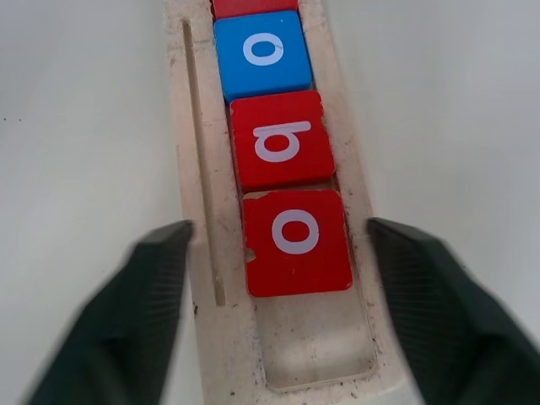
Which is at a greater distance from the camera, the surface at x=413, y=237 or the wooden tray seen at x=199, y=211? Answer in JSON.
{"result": "wooden tray seen at x=199, y=211"}
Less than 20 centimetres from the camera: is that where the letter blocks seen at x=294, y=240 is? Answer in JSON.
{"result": true}
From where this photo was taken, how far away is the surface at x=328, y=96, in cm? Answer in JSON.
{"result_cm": 10.8}
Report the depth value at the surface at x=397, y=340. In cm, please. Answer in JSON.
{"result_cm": 8.2}
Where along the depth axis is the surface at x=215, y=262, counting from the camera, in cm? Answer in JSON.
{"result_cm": 9.7}
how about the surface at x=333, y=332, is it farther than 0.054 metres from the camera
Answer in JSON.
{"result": true}
